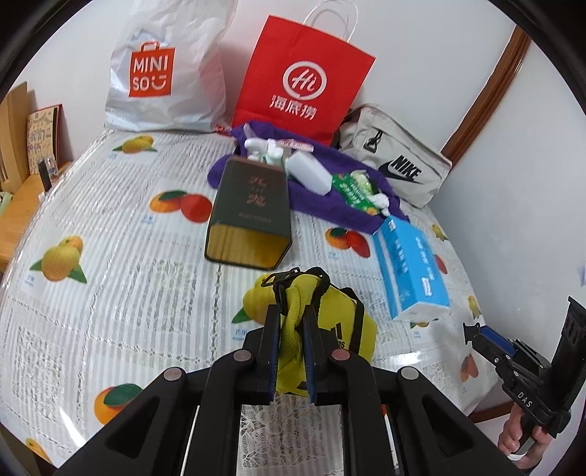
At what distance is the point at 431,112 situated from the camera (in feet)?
1.679

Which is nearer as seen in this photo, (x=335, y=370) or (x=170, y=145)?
(x=335, y=370)

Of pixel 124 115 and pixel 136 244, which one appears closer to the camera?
pixel 136 244

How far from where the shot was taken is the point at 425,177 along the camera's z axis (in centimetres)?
49.8

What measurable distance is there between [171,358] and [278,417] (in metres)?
0.106

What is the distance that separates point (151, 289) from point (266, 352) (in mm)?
162

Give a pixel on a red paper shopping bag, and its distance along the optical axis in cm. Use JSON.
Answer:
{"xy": [304, 81], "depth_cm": 34.2}

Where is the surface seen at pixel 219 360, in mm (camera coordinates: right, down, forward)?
(-26, 40, 75)

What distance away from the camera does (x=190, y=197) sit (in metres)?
0.272

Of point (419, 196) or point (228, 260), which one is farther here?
point (419, 196)

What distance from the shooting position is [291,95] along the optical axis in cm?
36.9

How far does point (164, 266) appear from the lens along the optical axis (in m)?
0.206

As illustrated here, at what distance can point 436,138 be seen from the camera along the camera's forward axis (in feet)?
1.956

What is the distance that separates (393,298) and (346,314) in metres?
0.169

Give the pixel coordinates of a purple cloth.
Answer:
(330, 198)

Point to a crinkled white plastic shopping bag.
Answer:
[165,70]

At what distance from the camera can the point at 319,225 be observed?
0.334 m

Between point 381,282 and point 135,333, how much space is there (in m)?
0.316

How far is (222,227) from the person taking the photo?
19.2 centimetres

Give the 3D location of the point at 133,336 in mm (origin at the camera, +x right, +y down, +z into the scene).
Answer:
(-137, 72, 153)
